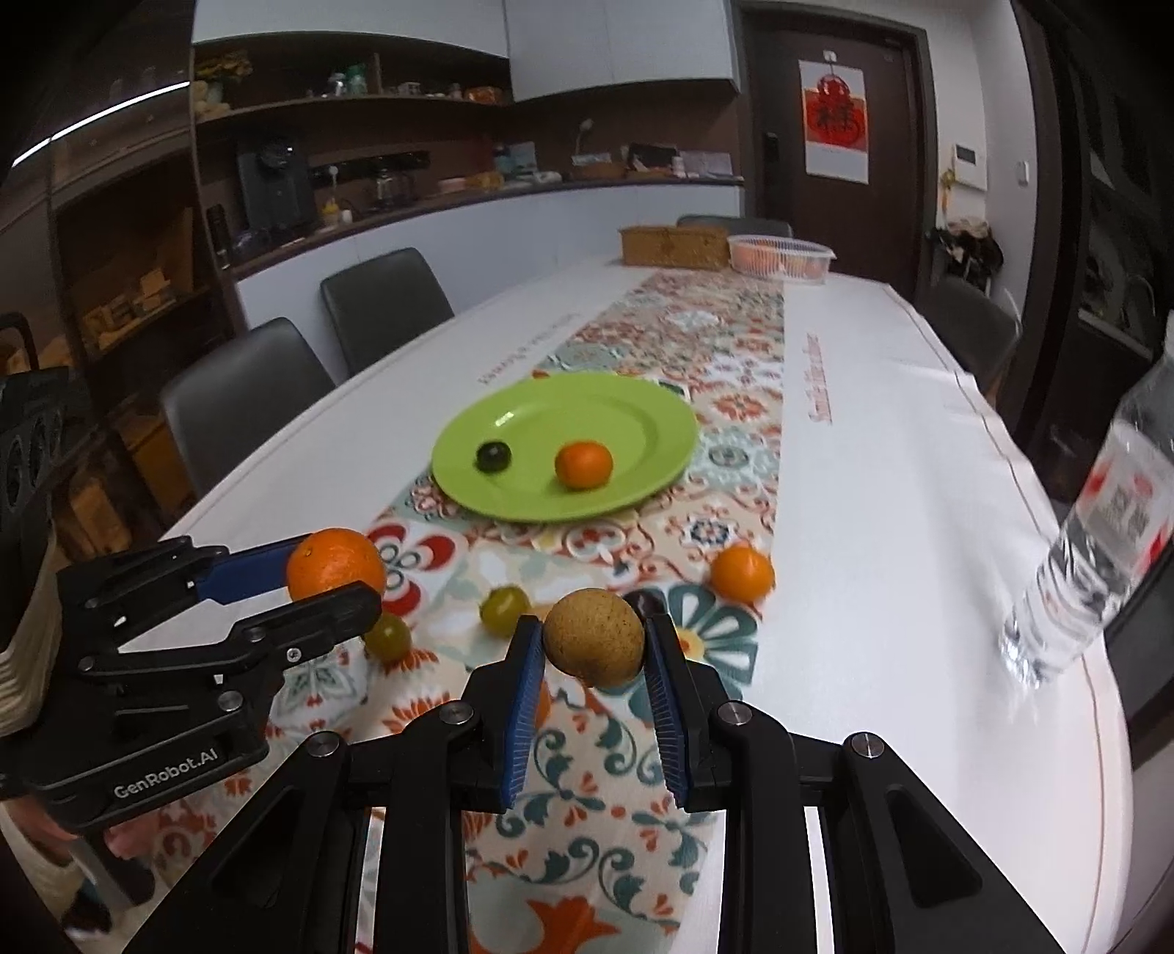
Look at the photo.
Query: What does the tan round fruit at 593,634 measure across?
Result: 2.5 cm
